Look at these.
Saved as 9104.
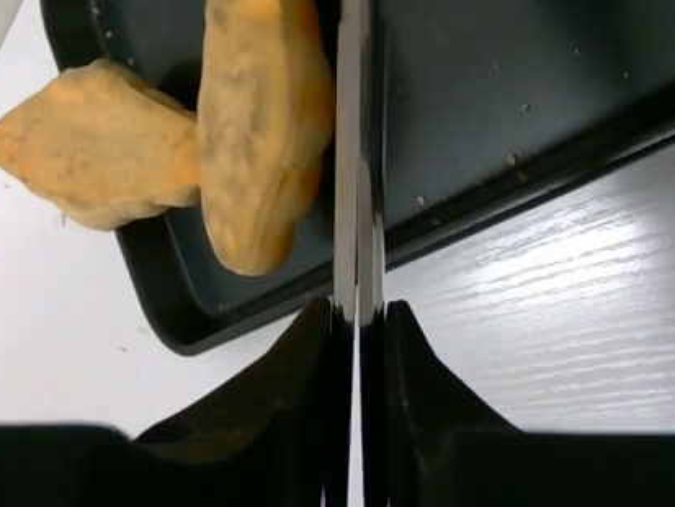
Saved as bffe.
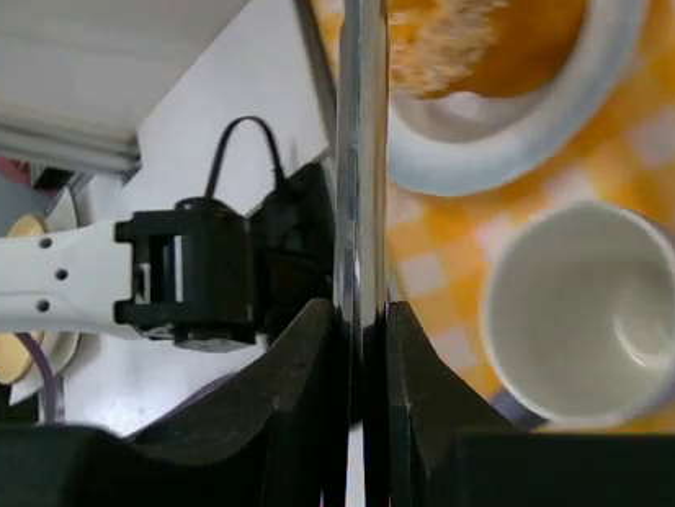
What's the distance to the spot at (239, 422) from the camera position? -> ~80 mm
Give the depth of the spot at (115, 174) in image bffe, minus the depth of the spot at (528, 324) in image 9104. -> 523 mm
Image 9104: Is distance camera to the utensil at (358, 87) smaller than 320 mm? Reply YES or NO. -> YES
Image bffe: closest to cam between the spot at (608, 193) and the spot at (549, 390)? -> the spot at (549, 390)
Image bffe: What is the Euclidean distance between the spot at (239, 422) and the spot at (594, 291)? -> ~246 mm
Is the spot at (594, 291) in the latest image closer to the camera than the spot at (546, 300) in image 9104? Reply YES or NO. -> NO
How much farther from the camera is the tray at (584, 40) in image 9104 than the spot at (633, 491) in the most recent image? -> 145 mm
